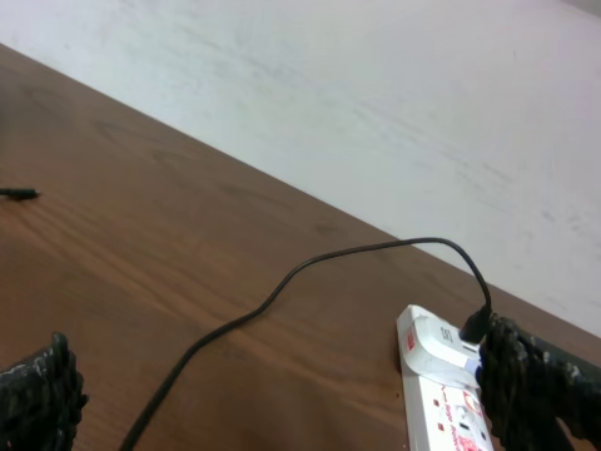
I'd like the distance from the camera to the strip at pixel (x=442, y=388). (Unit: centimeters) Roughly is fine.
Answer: 35 cm
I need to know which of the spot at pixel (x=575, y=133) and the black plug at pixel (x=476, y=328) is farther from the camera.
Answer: The spot at pixel (x=575, y=133)
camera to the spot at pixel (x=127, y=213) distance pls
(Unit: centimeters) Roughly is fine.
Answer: 40 cm
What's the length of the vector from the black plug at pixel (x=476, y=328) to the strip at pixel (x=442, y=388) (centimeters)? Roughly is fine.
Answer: 6 cm
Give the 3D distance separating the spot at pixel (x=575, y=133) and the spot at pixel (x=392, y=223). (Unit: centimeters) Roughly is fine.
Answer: 26 cm
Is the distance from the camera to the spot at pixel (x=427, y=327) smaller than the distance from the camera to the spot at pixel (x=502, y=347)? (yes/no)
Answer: No
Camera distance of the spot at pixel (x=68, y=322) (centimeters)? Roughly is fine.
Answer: 27 cm
